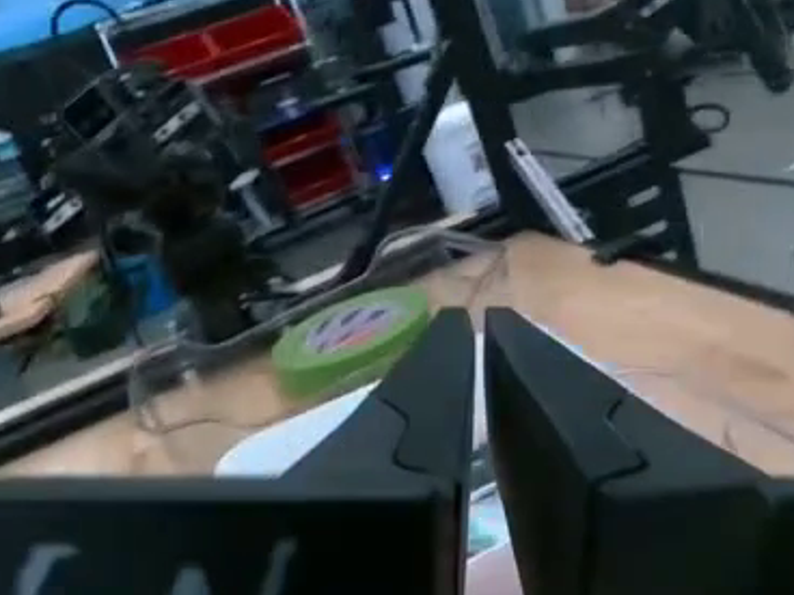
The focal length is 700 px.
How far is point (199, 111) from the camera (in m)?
0.58
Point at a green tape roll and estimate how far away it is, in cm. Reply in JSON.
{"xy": [350, 341], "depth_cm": 50.5}
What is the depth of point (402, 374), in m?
0.08
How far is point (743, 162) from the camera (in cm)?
364.3
